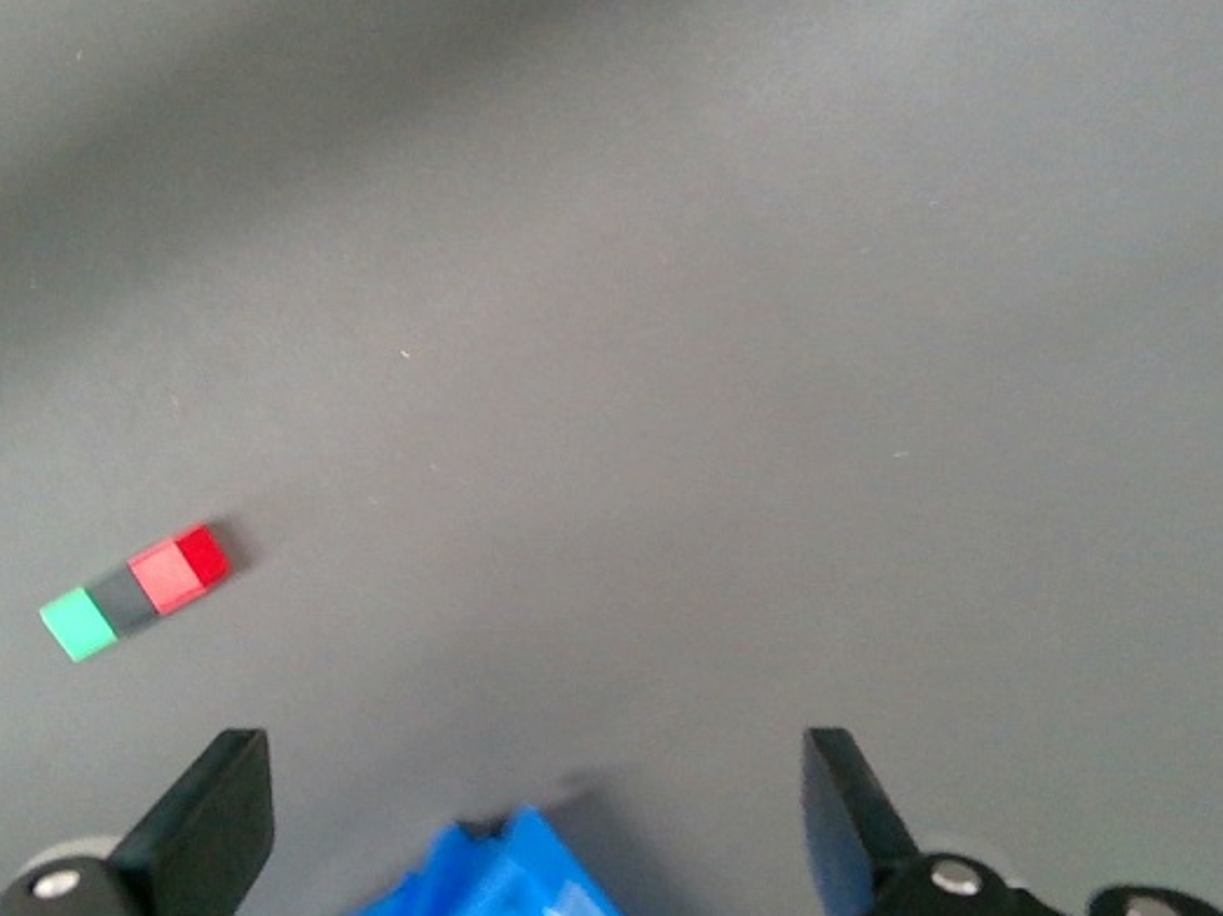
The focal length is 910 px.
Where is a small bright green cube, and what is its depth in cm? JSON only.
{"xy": [73, 619], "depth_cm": 57.1}
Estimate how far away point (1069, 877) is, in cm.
56.3
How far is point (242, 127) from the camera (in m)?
0.51
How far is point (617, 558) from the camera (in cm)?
54.7
